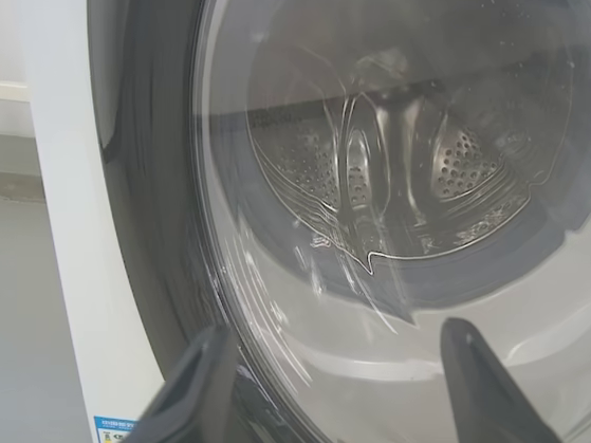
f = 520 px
[request] Depth of the surface at [17, 284] minus depth of the surface at [131, 188]? Answer in a sentence.
[reply] Subtracting the depth of the surface at [131, 188] from that of the surface at [17, 284] gives 55.3 cm.
[request] Depth estimate for the surface at [116, 404], please. Answer in a sentence.
[reply] The surface at [116, 404] lies at roughly 52.6 cm from the camera.
[request] From this vantage point, how far off is the surface at [74, 282]? Answer in a sentence.
[reply] The picture puts the surface at [74, 282] at a depth of 46.6 cm.
[request] What's nearer the camera in this picture, the surface at [60, 103] or the surface at [13, 140]? Answer in a sentence.
[reply] The nearer to the camera, of the surface at [60, 103] and the surface at [13, 140], is the surface at [60, 103].
